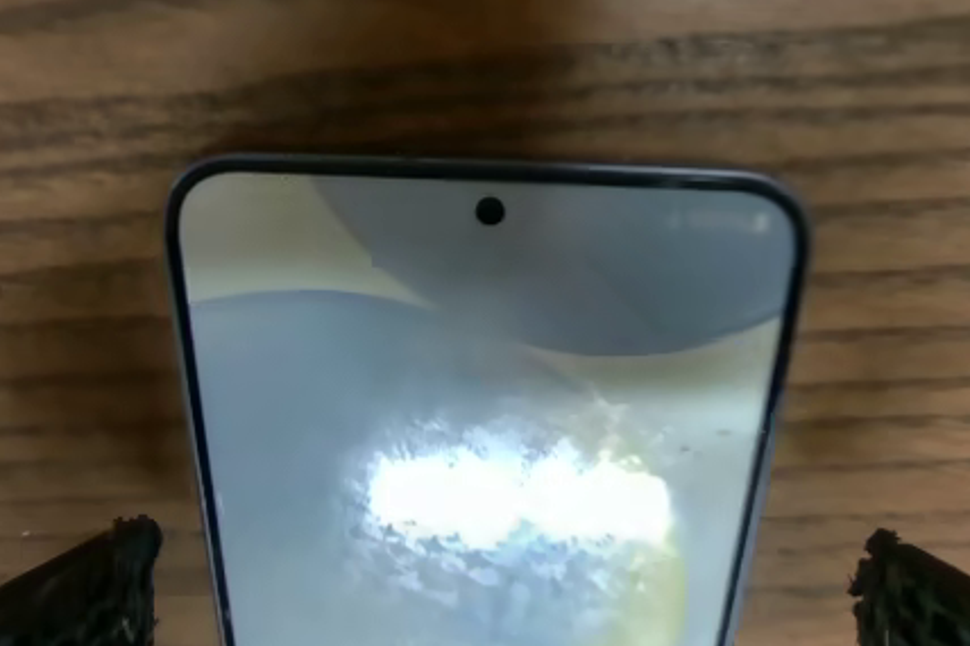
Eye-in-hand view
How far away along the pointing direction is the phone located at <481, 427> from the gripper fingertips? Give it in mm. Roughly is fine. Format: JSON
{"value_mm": 9}
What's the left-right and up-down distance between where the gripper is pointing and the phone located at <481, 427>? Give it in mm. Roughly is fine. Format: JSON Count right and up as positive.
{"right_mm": -4, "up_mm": 17}
